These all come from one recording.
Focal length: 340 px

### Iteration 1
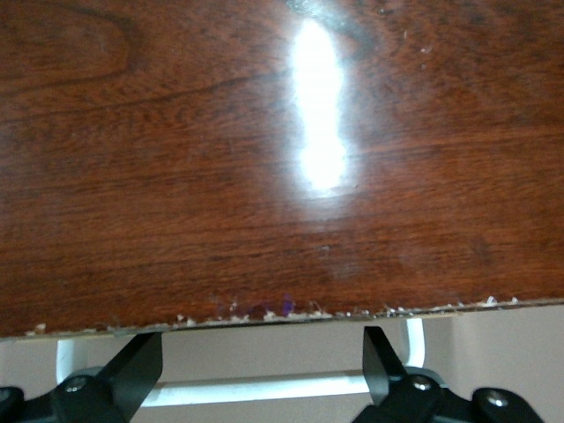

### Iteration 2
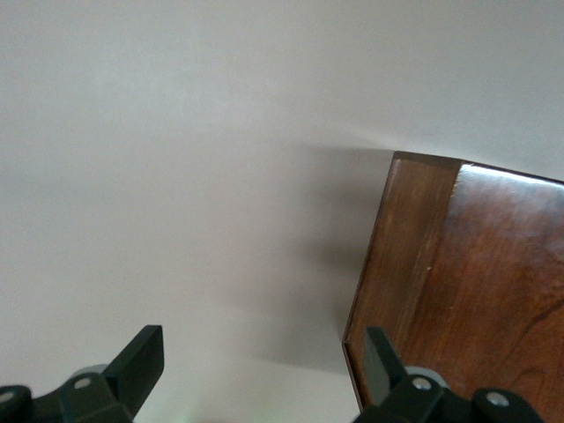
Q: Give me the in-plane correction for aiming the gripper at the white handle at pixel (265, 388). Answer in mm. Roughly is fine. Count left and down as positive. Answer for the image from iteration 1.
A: (-1, +14)
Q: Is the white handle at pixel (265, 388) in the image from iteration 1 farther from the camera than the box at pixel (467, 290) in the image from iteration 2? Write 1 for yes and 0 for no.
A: 0
